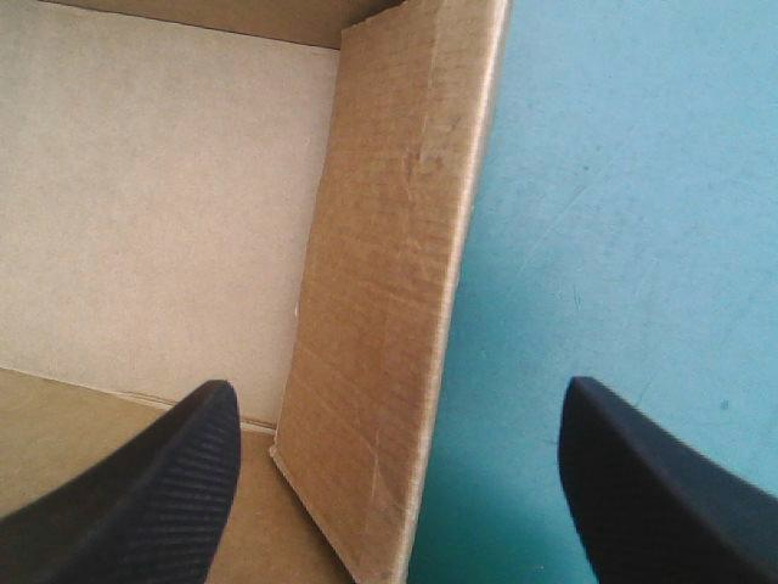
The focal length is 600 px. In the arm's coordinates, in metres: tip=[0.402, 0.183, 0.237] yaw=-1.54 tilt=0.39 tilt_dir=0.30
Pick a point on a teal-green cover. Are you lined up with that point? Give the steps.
Teal-green cover: at (620, 183)
Going straight down, the gripper lands at: (404, 396)
Gap right in the image ≈ 0.081 m
Gap up in the image ≈ 0.071 m
Image right, in the arm's axes = (cos(yaw), sin(yaw)) = (cos(-1.54), sin(-1.54)) = (0.031, -1.000)
Image up, in the arm's axes = (-sin(yaw), cos(yaw)) = (1.000, 0.031)
Move = gap right × image right + gap up × image up = 0.081 × (0.031, -1.000) + 0.071 × (1.000, 0.031) = (0.074, -0.079) m
New position = tip + move = (0.402, 0.183) + (0.074, -0.079) = (0.476, 0.104) m
Distance to move = √(0.074² + (-0.079)²) = 0.108 m
Lined up (within 0.02 m)? 0.108 ≥ 0.02, so no
